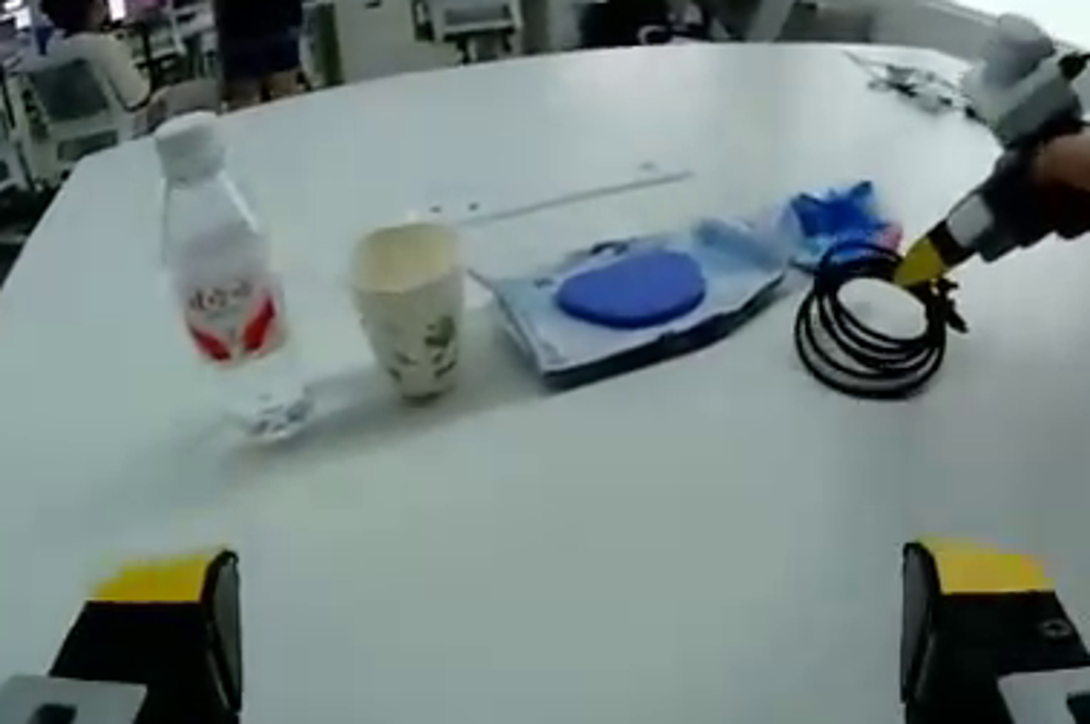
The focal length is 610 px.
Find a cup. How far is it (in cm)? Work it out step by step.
Location: (406, 265)
Edges: (406, 225), (406, 397)
Size in pixels = 397 - 225 = 172 px
Real size ~ 9.8 cm
Depth = focal length * real size / size in pixels = 610 * 9.8 / 172 = 34.8 cm
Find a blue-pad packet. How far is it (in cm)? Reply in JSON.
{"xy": [570, 351], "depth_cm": 36.0}
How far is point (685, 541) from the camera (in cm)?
25.9
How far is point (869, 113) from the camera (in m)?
0.856
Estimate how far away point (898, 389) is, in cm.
33.4
